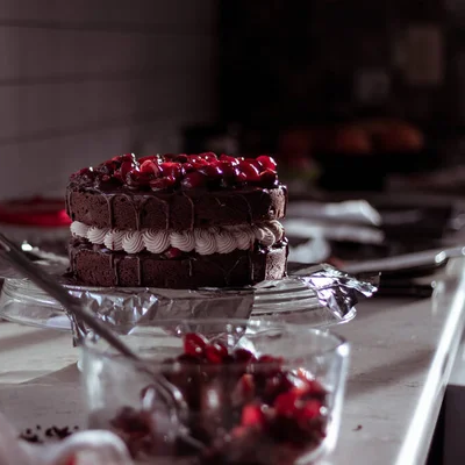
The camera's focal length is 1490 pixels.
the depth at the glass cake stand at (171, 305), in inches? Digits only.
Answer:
51.9
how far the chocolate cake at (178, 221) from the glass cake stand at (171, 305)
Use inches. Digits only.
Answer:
3.1
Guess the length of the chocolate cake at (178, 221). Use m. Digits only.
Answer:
0.193
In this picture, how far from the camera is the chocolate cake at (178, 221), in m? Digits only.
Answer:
1.346
